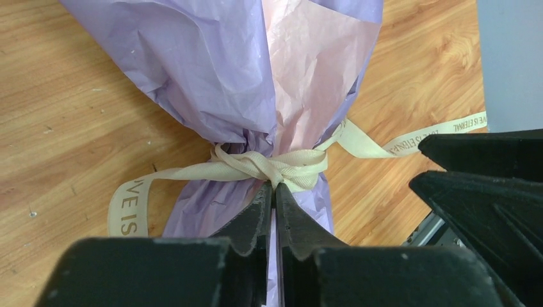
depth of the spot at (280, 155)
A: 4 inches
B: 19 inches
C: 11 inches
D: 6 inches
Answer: D
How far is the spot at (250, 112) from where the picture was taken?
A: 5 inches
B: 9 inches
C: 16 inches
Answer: A
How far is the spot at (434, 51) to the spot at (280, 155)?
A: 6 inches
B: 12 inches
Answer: B
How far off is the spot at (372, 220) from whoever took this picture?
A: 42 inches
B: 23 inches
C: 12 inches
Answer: C
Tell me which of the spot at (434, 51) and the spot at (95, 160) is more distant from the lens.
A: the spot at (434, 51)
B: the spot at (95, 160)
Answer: A
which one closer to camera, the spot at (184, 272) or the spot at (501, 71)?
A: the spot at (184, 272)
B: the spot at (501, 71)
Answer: A
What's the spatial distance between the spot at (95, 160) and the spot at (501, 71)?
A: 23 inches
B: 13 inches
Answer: A
